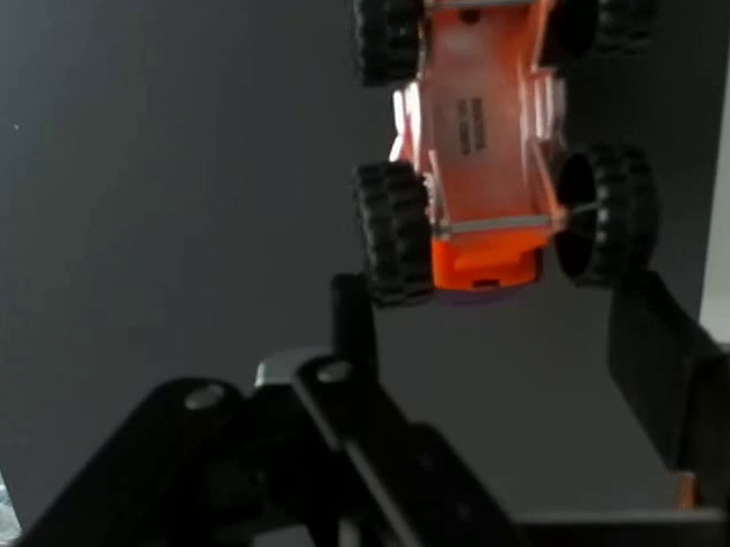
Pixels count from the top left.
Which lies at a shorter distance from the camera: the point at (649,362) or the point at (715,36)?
Looking at the point at (649,362) and the point at (715,36), the camera sits closer to the point at (649,362).
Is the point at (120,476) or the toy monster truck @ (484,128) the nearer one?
Looking at the point at (120,476) and the toy monster truck @ (484,128), the camera sits closer to the point at (120,476).
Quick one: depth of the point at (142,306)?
The camera is separated from the point at (142,306) by 0.227 m.
